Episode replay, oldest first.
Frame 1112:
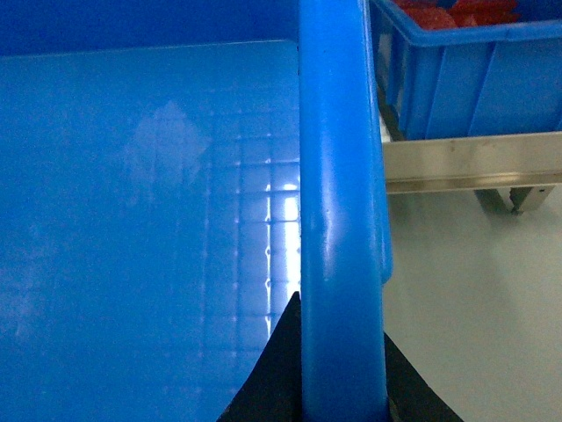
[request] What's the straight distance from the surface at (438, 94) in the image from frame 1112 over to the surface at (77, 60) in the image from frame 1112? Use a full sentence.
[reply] Between the surface at (438, 94) in the image from frame 1112 and the surface at (77, 60) in the image from frame 1112, the distance is 444 mm.
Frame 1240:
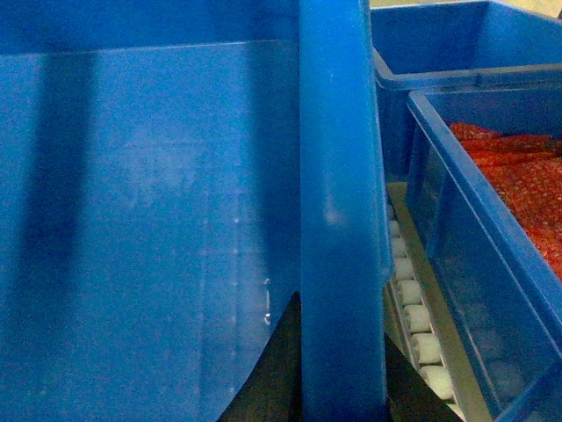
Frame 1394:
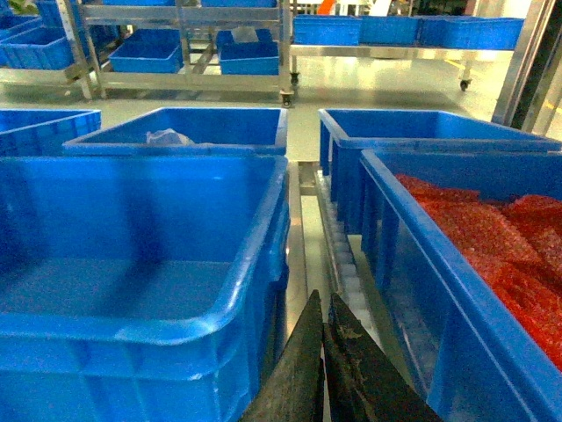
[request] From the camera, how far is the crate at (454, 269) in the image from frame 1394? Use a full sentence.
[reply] The crate at (454, 269) in the image from frame 1394 appears at a camera distance of 228 mm.
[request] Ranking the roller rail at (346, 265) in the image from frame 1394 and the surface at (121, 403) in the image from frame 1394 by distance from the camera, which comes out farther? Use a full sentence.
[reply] Of the roller rail at (346, 265) in the image from frame 1394 and the surface at (121, 403) in the image from frame 1394, the more remote from the camera is the roller rail at (346, 265) in the image from frame 1394.
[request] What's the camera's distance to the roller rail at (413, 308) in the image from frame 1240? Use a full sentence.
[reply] The image puts the roller rail at (413, 308) in the image from frame 1240 at a depth of 406 mm.
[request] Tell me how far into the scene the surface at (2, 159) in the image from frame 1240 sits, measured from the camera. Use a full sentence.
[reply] Looking through the camera, the surface at (2, 159) in the image from frame 1240 is about 253 mm away.
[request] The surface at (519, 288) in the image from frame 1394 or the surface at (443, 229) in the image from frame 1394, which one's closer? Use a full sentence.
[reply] In the depth comparison of the surface at (443, 229) in the image from frame 1394 and the surface at (519, 288) in the image from frame 1394, the closer one is the surface at (519, 288) in the image from frame 1394.
